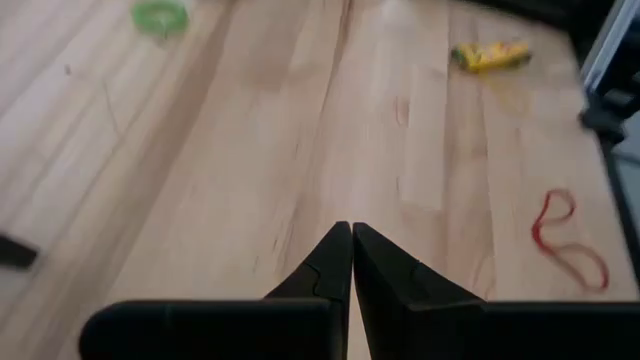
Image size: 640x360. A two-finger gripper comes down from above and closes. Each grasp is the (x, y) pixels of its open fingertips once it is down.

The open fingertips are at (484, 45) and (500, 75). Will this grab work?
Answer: Yes

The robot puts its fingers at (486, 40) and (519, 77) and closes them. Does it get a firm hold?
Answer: Yes

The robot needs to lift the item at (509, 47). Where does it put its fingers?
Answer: [[476, 40], [504, 81]]

